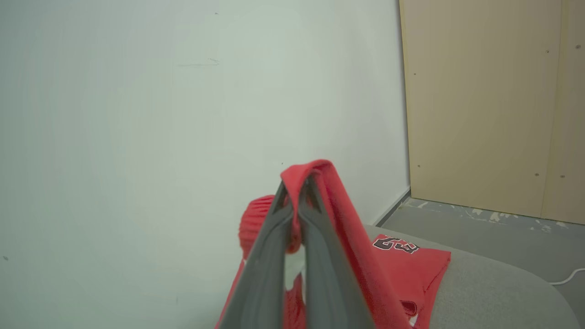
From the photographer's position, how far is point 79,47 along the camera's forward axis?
1.260 feet

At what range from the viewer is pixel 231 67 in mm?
578

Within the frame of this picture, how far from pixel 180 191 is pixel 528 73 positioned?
4.295 feet

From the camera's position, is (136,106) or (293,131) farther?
(293,131)

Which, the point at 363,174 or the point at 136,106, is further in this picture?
the point at 363,174

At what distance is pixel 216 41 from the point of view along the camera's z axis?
0.548 m

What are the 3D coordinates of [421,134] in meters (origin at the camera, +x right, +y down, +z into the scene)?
(0.703, -0.215, 1.196)

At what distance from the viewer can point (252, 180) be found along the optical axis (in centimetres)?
64.6

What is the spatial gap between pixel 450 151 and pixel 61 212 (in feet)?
4.754

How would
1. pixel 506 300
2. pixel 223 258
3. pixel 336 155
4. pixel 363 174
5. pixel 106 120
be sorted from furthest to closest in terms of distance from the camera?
pixel 363 174
pixel 336 155
pixel 223 258
pixel 106 120
pixel 506 300

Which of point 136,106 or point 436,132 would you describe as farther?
point 436,132

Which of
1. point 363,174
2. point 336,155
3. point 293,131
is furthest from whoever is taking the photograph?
point 363,174

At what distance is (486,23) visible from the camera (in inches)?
33.82

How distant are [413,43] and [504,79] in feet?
1.425

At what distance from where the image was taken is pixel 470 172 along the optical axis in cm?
108.2

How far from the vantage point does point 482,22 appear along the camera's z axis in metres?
0.867

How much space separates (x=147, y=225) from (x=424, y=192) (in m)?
1.364

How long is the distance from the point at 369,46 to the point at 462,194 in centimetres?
89.5

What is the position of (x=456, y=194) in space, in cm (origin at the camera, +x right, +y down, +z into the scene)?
(88.0, 11.1, 116.5)

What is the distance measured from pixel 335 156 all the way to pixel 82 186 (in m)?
0.743

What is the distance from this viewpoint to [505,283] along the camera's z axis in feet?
1.269

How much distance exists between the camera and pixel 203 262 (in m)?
0.564

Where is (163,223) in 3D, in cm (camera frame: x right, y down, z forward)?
(-29.6, 11.4, 49.9)
